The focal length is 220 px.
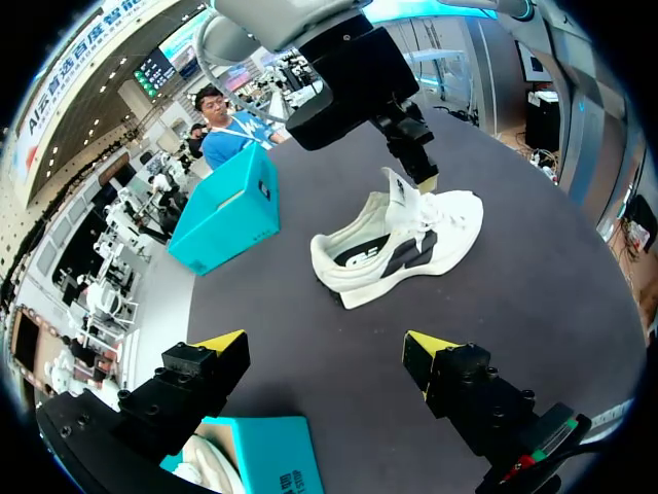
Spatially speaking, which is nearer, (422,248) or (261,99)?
(422,248)

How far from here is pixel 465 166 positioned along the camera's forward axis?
39.5cm

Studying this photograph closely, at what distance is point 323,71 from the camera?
110 mm

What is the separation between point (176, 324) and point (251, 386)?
2.353m

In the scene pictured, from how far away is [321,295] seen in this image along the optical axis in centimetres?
37.2

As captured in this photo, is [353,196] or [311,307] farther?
[353,196]

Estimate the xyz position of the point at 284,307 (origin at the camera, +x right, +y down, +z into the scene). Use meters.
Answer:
(-0.079, 0.102, 0.390)

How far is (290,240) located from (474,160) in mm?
481

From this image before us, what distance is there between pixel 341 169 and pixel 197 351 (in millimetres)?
583

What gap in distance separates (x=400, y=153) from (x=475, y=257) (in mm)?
216

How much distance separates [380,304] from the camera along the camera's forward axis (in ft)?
1.042

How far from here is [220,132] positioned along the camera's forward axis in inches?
44.79

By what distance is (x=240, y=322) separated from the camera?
0.413 metres

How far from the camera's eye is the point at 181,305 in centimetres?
209.7

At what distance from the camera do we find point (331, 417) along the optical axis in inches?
9.57

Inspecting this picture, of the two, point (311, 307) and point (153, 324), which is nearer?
point (311, 307)

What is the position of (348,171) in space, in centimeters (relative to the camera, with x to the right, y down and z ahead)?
(5.7, -21.8, 55.6)

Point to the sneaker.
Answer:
(412, 248)
